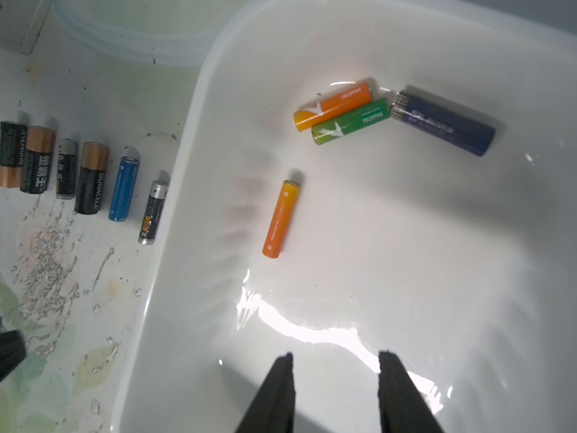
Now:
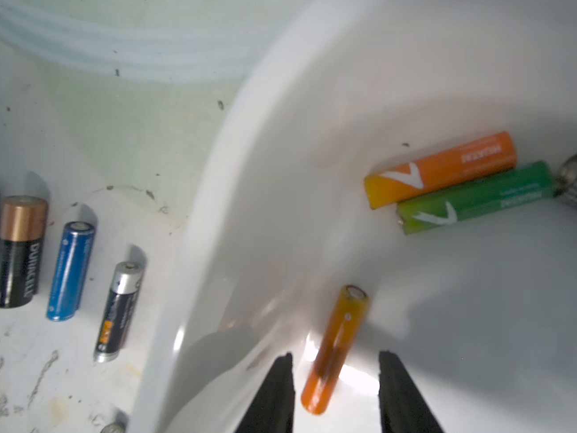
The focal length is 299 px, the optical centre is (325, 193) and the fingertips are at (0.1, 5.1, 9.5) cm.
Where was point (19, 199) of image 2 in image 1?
[92, 143]
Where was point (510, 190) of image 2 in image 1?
[367, 112]
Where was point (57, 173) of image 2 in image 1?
[115, 127]
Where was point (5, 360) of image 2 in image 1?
[78, 258]
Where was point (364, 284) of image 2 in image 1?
[296, 179]
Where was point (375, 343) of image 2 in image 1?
[305, 209]
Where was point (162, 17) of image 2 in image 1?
[181, 26]
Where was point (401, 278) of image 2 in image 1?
[316, 171]
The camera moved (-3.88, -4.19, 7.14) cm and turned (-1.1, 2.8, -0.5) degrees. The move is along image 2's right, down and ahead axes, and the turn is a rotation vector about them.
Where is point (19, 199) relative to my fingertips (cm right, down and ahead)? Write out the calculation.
In image 1: (92, 143)
Lens distortion: small, but non-square pixels can throw off triangulation
Depth ≈ 13.8 cm
Right of the camera = (x − centre x) × depth ÷ focal length = (19 − 325) × 13.8 ÷ 299 = -14.1 cm
Down from the camera = (y − centre y) × depth ÷ focal length = (199 − 193) × 13.8 ÷ 299 = 0.3 cm
Offset = (right, down, depth) − fingertips = (-14.1, 0.3, 13.8) − (0.1, 5.1, 9.5) = (-14.2, -4.8, 4.3) cm
Between the fingers? no
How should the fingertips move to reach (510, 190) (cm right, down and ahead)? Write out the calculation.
In image 1: (367, 112)
Lens distortion: small
With the camera's turn undone = (367, 112) rotated by (1.1, -2.8, 0.5) degrees = (353, 107)
Parallax in x = 353 − 510 = -157 px
Pixels from centre = 353 − 325 = 28 px
Depth = (focal length × move right − pixels from centre × move ahead) ÷ parallax = (299 × (-3.88) − 28 × 7.14) ÷ (-157) = (-1160.12 − 199.92) ÷ (-157) = -1360.04 ÷ (-157) = 8.7 cm
Right of the camera = (x − centre x) × depth ÷ focal length = (510 − 325) × 8.7 ÷ 299 = 5.4 cm
Down from the camera = (y − centre y) × depth ÷ focal length = (190 − 193) × 8.7 ÷ 299 = -0.1 cm
Offset = (right, down, depth) − fingertips = (5.4, -0.1, 8.7) − (0.1, 5.1, 9.5) = (5.3, -5.2, -0.8) cm
Between the fingers? no
